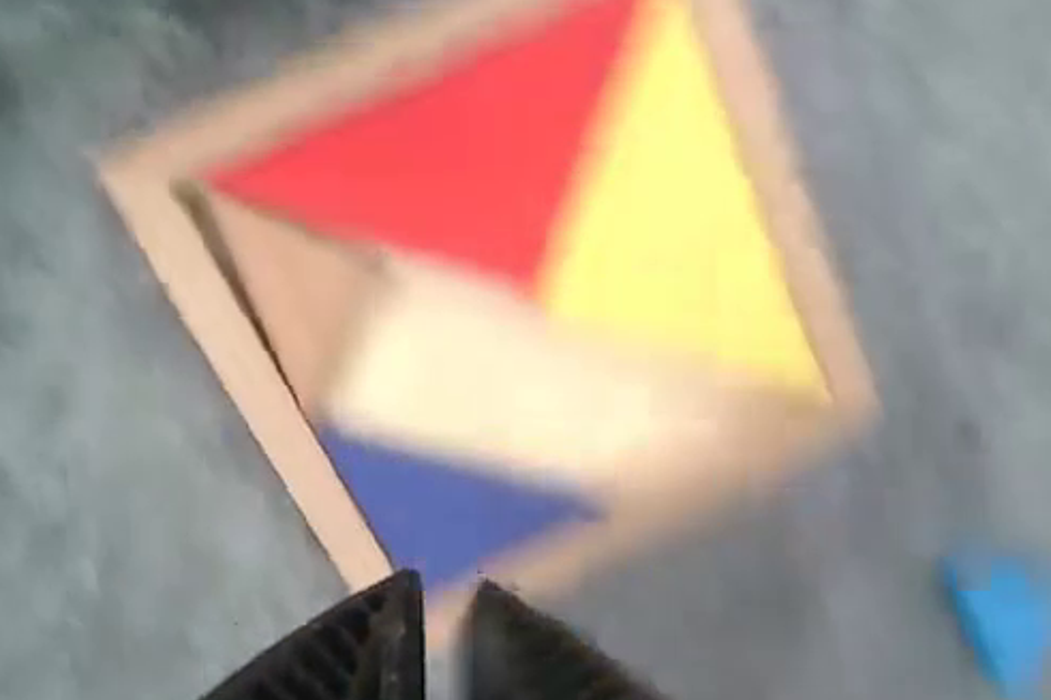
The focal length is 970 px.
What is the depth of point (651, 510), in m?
0.22
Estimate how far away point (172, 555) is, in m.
0.20
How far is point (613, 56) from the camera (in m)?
0.19
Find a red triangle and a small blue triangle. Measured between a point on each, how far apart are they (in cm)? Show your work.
Red triangle: pixel (437, 155), depth ≈ 19.2 cm
Small blue triangle: pixel (1007, 615), depth ≈ 23.9 cm
Difference across the image ≈ 17.0 cm
Depth difference = 23.9 − 19.2 = 4.7 cm
Straight-line distance = √(difference across the image² + depth difference²) = √(17.0² + 4.7²) = 17.6 cm
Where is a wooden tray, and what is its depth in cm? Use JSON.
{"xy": [232, 358], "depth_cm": 19.5}
